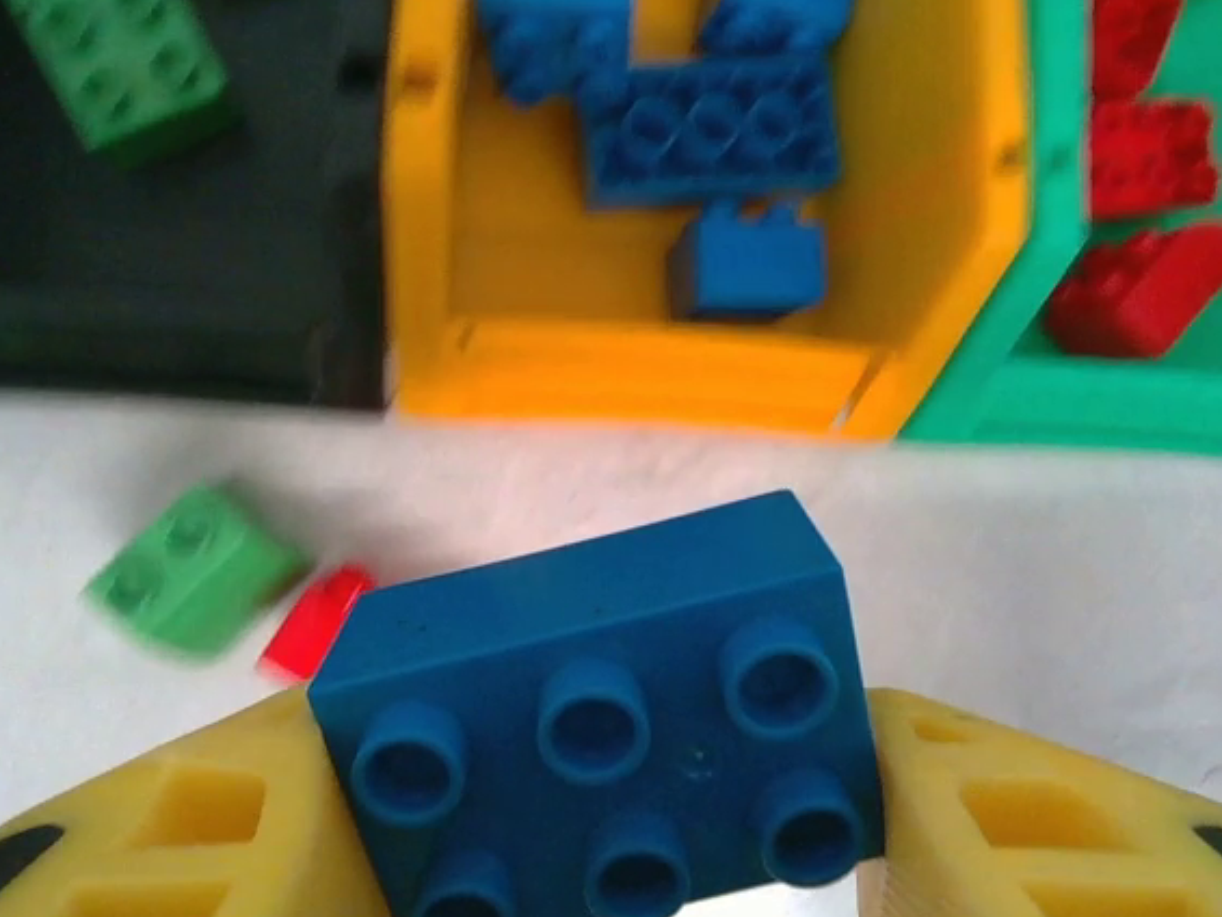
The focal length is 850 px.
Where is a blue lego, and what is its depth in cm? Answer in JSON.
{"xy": [613, 727], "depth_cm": 7.3}
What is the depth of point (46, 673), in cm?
19.9
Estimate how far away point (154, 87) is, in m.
0.19
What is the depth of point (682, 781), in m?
0.07
